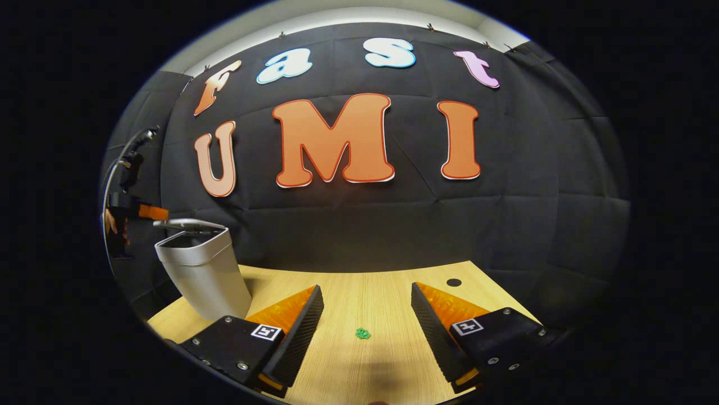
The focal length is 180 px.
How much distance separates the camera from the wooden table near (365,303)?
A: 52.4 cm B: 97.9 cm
A
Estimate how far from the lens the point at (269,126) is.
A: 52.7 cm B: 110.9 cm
A
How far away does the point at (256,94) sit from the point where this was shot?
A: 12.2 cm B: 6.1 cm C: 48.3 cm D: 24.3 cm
C
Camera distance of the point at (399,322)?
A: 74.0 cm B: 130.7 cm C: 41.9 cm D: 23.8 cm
C
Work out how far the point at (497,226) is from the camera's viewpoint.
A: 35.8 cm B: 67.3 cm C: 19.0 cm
B
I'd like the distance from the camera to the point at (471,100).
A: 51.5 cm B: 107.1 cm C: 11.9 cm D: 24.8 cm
A
